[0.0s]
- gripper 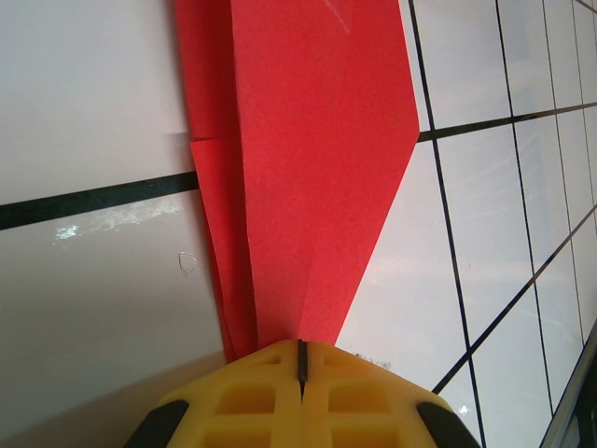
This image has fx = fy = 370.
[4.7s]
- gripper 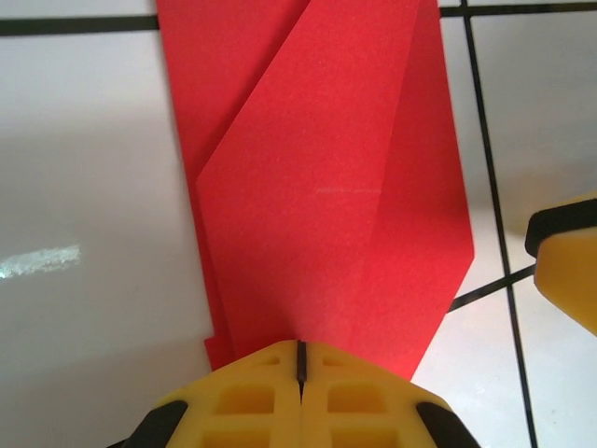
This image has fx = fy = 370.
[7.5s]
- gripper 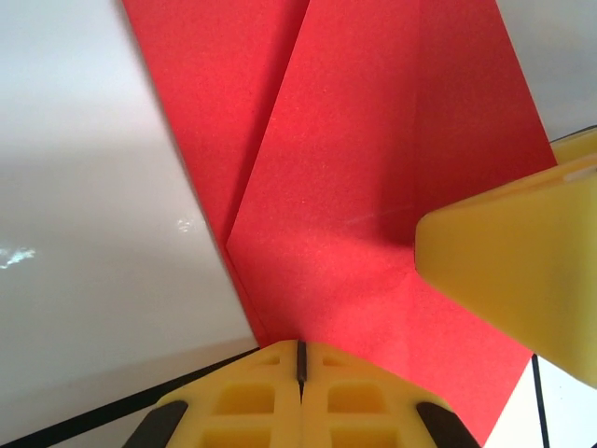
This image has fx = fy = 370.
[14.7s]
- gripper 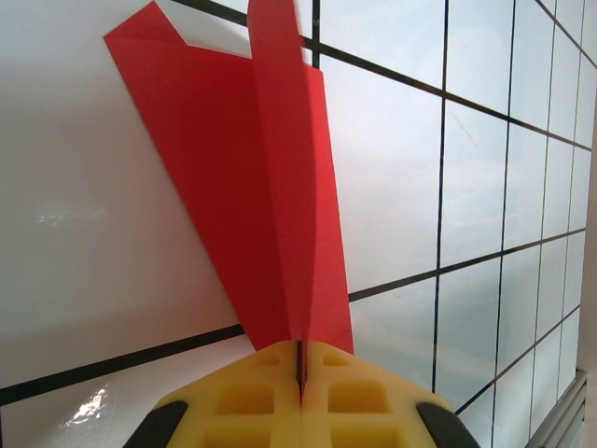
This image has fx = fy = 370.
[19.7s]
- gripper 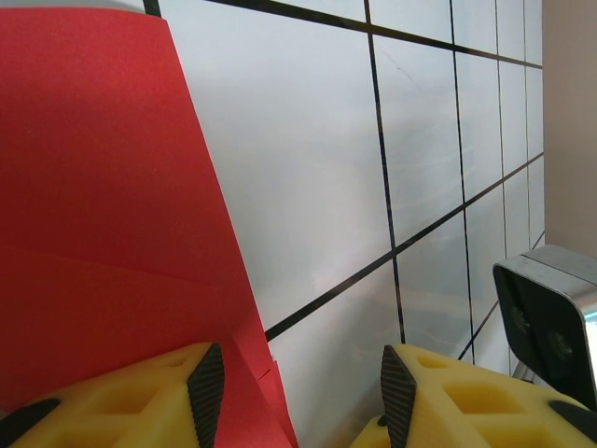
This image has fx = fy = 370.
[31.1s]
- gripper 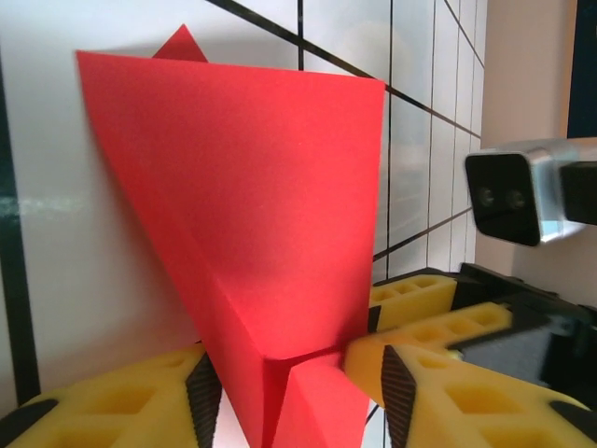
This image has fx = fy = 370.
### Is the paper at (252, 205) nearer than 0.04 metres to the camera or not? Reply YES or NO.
NO.

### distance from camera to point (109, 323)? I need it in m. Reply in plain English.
Point (109, 323) lies at roughly 0.084 metres from the camera.

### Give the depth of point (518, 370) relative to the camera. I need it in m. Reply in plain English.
The camera is separated from point (518, 370) by 0.124 metres.

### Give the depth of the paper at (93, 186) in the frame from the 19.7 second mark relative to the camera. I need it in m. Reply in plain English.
The z-distance from the camera to the paper at (93, 186) in the frame from the 19.7 second mark is 0.077 metres.

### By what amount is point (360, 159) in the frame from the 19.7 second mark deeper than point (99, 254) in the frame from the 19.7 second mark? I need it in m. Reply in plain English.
Along the optical axis, point (360, 159) in the frame from the 19.7 second mark is offset behind point (99, 254) in the frame from the 19.7 second mark by 0.074 metres.

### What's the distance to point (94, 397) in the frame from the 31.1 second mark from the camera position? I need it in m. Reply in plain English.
The distance between the lens and point (94, 397) in the frame from the 31.1 second mark is 0.066 metres.

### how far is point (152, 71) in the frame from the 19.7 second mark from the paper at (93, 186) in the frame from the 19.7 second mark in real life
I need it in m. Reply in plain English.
From the paper at (93, 186) in the frame from the 19.7 second mark to point (152, 71) in the frame from the 19.7 second mark it is 0.030 metres.

